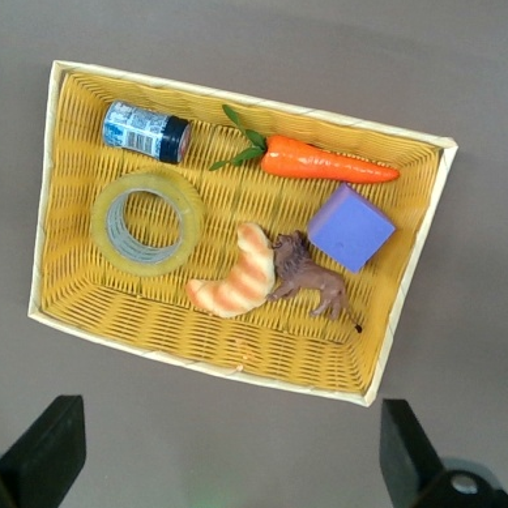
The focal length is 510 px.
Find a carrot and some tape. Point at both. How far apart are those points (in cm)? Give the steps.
Carrot: at (291, 158), depth ≈ 51.5 cm
Tape: at (144, 260), depth ≈ 53.8 cm
Offset across the image ≈ 18.8 cm
Depth offset = 53.8 − 51.5 = 2.3 cm
Straight-line distance = √(offset across the image² + depth offset²) = √(18.8² + 2.3²) = 18.9 cm
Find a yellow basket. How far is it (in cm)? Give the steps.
Position in the image: (277, 348)
Edges: (40, 196), (412, 273)
Apparent size = √((412 − 40)² + (273 − 196)²) = 380 px
Actual size ≈ 38.5 cm
Depth = focal length × actual size ÷ apparent size = 510 × 38.5 ÷ 380 = 51.7 cm
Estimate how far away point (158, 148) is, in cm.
50.7
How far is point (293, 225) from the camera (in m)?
0.564
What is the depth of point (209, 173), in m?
0.557
